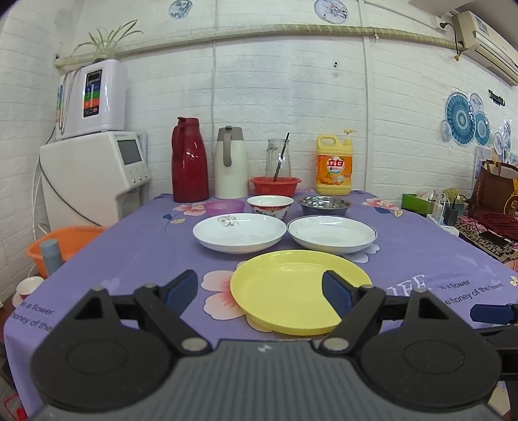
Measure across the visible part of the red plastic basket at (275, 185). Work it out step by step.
Physical span ~ 15.1 cm
Opposite edges: (253, 184), (296, 187)
Apparent span = sqrt((296 - 253)**2 + (187 - 184)**2) = 43 px
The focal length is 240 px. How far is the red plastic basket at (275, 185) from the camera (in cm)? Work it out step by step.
Distance from the camera = focal length * physical span / apparent span = 240 * 15.1 / 43 = 84.3 cm
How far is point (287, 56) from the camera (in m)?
0.847
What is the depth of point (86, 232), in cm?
70.3
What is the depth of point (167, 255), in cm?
39.8
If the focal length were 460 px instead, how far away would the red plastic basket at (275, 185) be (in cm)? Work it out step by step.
Distance from the camera = focal length * physical span / apparent span = 460 * 15.1 / 43 = 161.5 cm
